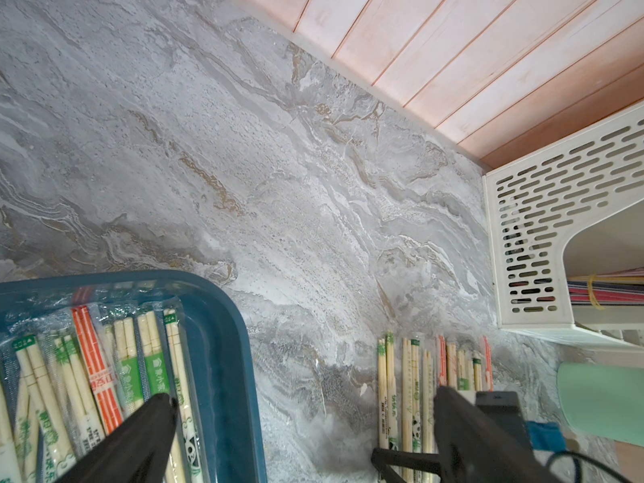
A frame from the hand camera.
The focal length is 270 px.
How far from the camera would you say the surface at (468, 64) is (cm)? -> About 40.2 cm
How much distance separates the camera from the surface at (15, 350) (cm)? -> About 15.2 cm
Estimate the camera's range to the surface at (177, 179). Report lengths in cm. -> About 22.9 cm
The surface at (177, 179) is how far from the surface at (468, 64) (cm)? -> About 41.6 cm
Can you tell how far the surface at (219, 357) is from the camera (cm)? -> About 20.5 cm
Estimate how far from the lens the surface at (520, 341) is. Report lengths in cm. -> About 44.8 cm
